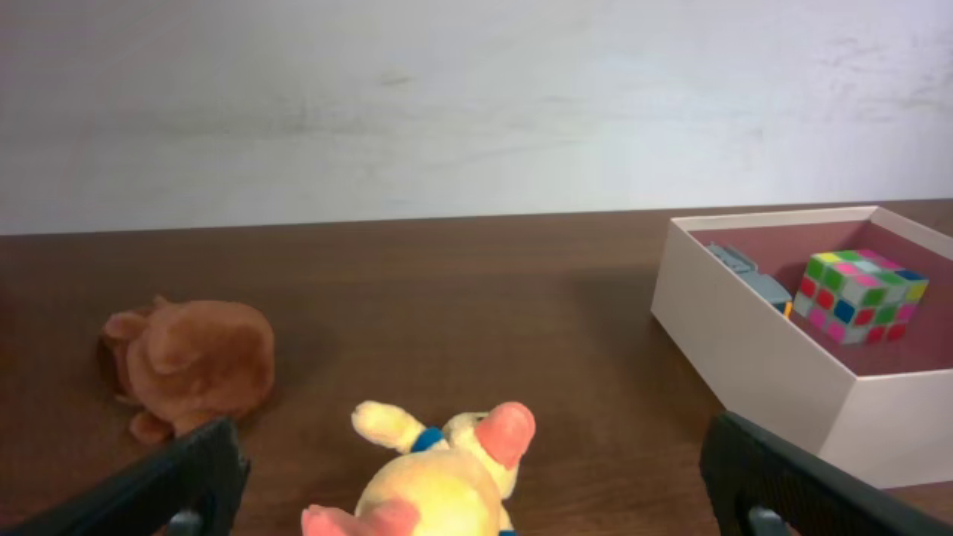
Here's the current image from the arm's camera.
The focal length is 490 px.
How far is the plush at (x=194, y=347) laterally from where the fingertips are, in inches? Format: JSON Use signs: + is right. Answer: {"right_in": -6.7}
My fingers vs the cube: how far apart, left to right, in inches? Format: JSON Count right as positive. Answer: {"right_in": 11.4}
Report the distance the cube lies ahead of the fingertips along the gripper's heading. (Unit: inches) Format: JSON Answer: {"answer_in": 9.7}
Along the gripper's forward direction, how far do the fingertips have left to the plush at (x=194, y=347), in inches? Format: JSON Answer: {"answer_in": 6.6}
